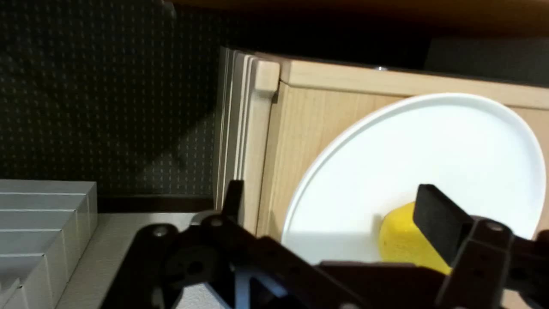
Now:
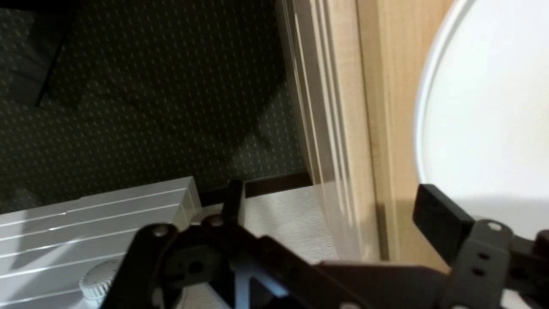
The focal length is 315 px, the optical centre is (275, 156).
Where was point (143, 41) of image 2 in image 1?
[79, 34]
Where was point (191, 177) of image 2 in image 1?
[94, 183]
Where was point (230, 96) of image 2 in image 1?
[157, 111]
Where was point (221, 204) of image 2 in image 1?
[119, 214]
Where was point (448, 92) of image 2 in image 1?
[310, 198]
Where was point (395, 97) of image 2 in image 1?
[275, 194]
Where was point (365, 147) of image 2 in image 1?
[252, 217]
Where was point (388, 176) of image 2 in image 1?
hidden
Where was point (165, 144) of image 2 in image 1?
[73, 141]
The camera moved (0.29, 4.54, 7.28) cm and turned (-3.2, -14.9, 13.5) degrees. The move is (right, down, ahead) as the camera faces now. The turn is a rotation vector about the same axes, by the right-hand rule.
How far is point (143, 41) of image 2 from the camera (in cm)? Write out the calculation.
In image 1: (79, 34)
Lens distortion: small
Without the rotation = (79, 34) rotated by (3.2, 14.9, -13.5) degrees = (154, 65)
Parallax in y = 65 - 41 = 24 px
Pixels from centre = 65 - 156 = -91 px
Depth = (focal length * move down - pixels from centre * move ahead) / parallax = (315 * 4.54 - (-91) * 7.28) / 24 = (1430.1 - (-662.48)) / 24 = 2092.58 / 24 = 87.2 cm
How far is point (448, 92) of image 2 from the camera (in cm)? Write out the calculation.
In image 1: (310, 198)
Lens distortion: small
Without the rotation = (310, 198) rotated by (3.2, 14.9, -13.5) degrees = (404, 163)
Parallax in y = 163 - 92 = 71 px
Pixels from centre = 163 - 156 = 7 px
Depth = (focal length * move down - pixels from centre * move ahead) / parallax = (315 * 4.54 - 7 * 7.28) / 71 = (1430.1 - 50.96) / 71 = 1379.14 / 71 = 19.4 cm
